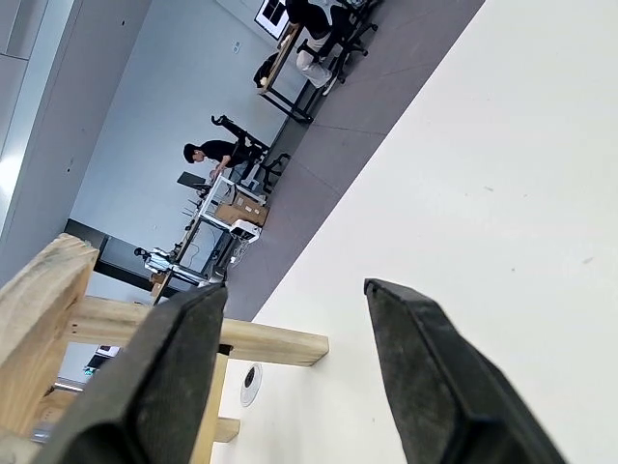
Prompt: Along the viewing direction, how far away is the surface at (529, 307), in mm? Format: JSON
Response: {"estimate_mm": 171}

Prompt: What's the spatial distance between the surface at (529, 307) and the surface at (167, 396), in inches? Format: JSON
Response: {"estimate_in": 7.6}

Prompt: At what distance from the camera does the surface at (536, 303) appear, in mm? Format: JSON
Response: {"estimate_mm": 169}

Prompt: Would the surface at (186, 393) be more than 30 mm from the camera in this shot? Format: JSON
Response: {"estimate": true}

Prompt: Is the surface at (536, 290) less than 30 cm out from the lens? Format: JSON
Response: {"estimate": true}

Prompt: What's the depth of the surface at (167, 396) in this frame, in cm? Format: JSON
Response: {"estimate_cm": 6.2}

